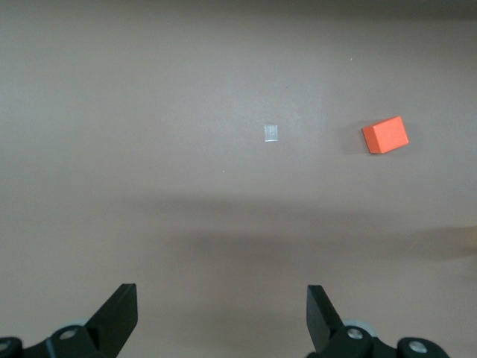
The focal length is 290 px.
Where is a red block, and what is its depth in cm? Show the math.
Pixel: (384, 136)
Edge pixels: (380, 121), (391, 150)
Span in pixels = sqrt((391 - 380)^2 + (150 - 121)^2) = 31 px
Physical span ≈ 5.3 cm
Depth = focal length * physical span / span in pixels = 290 * 5.3 / 31 = 49.6 cm
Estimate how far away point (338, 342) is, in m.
0.101
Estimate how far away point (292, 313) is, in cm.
56.8
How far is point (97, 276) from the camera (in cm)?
56.9
